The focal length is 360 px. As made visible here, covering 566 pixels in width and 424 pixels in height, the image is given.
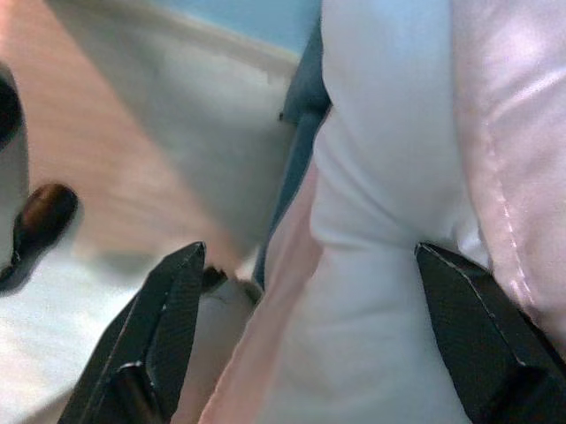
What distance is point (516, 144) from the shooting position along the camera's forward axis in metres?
0.088

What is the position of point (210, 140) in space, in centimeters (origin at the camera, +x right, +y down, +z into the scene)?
(-11.5, -10.5, 56.2)

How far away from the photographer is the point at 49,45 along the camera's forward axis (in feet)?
1.789

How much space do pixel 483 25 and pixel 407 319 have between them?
0.257ft

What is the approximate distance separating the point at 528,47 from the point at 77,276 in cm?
61.5

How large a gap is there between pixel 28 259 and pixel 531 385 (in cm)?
58.9

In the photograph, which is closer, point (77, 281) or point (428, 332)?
point (428, 332)

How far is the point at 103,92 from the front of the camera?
55.2 cm

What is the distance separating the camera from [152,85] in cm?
55.8

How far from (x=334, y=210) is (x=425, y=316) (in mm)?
42

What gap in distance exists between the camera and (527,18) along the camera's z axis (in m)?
0.084

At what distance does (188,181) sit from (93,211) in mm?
153

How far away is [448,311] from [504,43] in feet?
0.218

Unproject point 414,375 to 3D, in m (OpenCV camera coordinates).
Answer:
(0.036, 0.046, 0.097)

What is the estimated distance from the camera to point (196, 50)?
0.562 meters

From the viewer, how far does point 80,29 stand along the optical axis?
1.791 feet

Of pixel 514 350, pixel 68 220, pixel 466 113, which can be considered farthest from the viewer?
pixel 68 220

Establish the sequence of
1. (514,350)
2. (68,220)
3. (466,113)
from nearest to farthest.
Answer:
(514,350) → (466,113) → (68,220)

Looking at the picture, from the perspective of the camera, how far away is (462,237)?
9.3 cm

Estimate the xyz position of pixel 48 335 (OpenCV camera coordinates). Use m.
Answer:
(-0.363, 0.198, 0.550)

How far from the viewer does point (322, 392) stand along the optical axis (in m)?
0.101

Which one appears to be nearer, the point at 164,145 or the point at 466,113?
the point at 466,113

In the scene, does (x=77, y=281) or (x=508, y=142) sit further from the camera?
(x=77, y=281)
